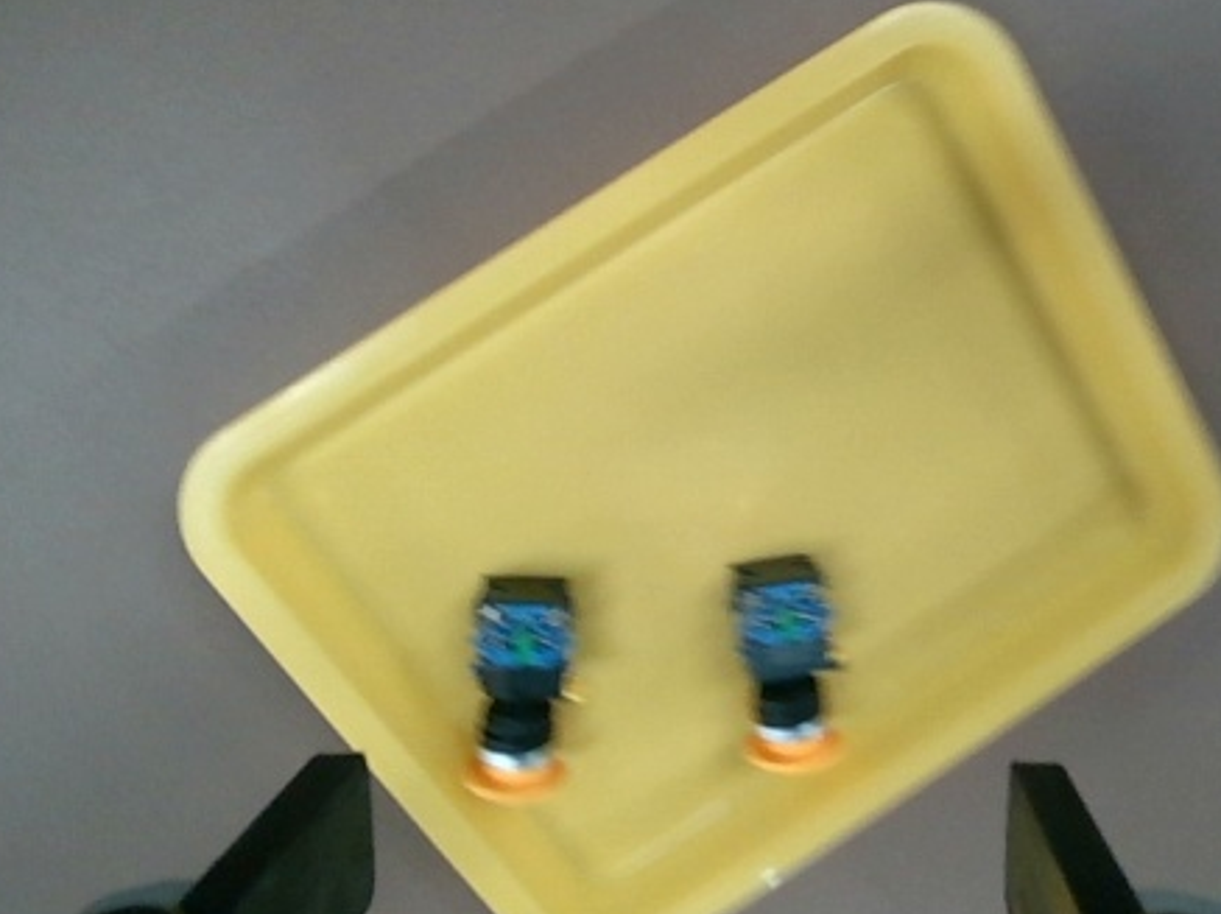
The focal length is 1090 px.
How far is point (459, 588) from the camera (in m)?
0.413
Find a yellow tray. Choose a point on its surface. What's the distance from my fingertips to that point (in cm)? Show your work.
Where the fingertips would meet: at (701, 783), depth ≈ 16.4 cm
Yellow tray: at (842, 331), depth ≈ 42.2 cm
Forward = object depth − fingertip depth = 42.2 − 16.4 = 25.8 cm
Right of the fingertips ≈ 3.8 cm
Down from the fingertips ≈ -8.3 cm
Straight-line distance = √(forward² + right² + down²) = √(25.8² + 3.8² + (-8.3)²) = 27.4 cm
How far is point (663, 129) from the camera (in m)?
0.393
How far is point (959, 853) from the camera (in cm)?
47.7
